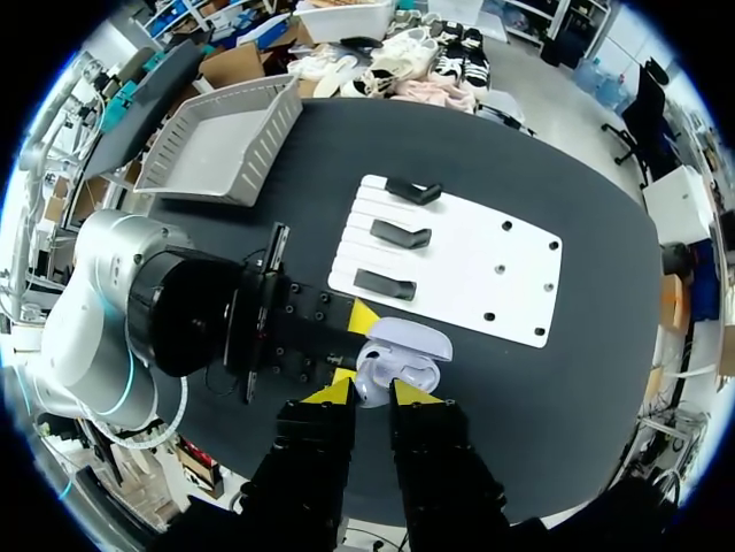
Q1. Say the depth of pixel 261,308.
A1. 145mm or so.

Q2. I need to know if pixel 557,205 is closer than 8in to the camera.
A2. nope

